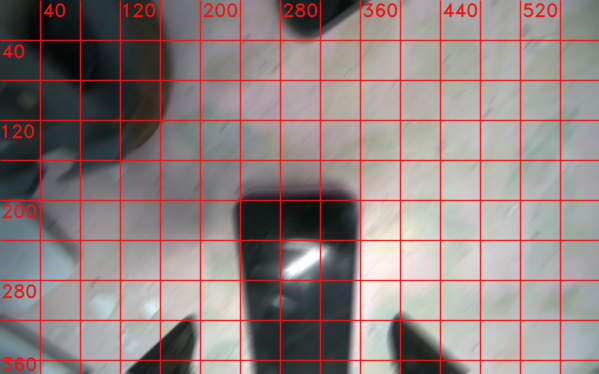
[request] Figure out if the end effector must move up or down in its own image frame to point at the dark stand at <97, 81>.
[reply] up
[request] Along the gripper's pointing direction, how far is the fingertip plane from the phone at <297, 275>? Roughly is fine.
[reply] 32 millimetres
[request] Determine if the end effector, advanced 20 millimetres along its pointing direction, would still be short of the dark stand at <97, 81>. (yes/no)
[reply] yes
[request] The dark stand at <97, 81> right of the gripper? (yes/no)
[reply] no
